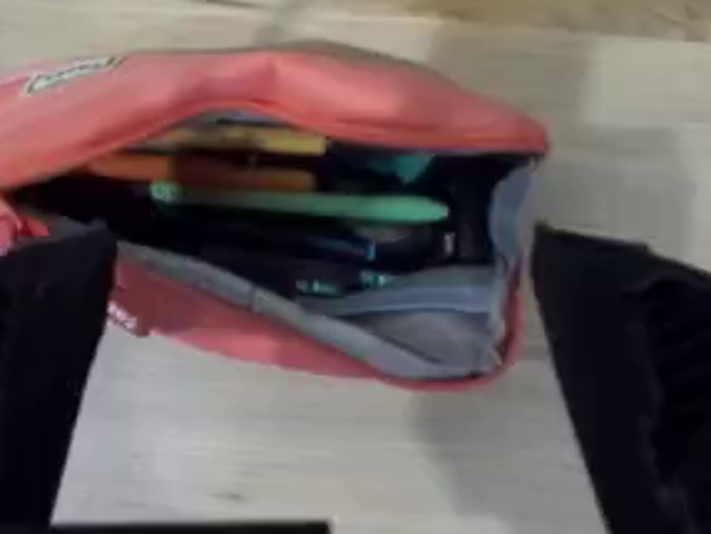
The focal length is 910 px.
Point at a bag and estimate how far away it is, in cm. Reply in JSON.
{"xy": [359, 284], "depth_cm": 34.4}
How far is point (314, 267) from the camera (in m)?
0.347
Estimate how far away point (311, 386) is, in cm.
38.6
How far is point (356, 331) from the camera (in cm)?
29.2
